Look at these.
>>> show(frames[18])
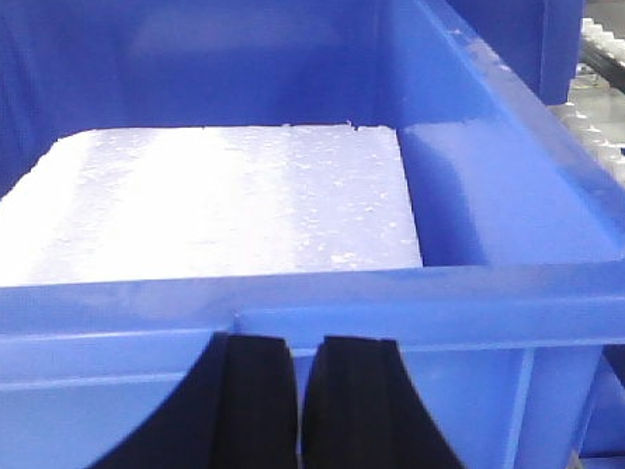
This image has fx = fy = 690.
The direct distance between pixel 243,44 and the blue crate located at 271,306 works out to 18.1 inches.
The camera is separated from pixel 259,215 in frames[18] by 15.1 inches.
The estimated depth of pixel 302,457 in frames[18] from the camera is 3.7 inches.
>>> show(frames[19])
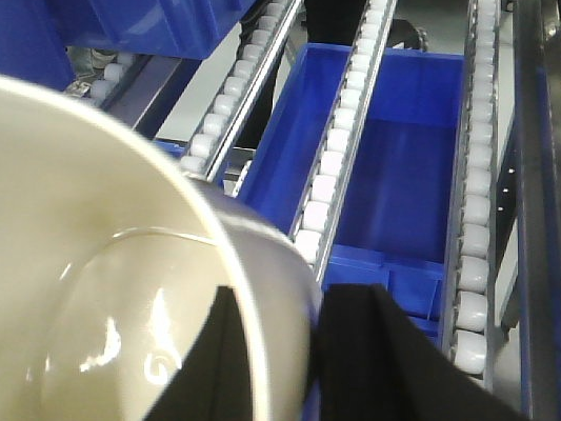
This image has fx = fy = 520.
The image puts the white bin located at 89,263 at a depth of 7.1 inches.
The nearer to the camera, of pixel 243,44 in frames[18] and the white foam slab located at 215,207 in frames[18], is the white foam slab located at 215,207 in frames[18].
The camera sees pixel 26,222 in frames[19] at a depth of 6.1 inches.
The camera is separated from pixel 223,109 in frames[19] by 24.2 inches.
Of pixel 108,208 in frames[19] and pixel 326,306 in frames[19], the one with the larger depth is pixel 108,208 in frames[19].
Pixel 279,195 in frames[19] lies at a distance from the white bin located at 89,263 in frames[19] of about 30.5 inches.
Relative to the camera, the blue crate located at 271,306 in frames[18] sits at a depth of 6.0 inches.
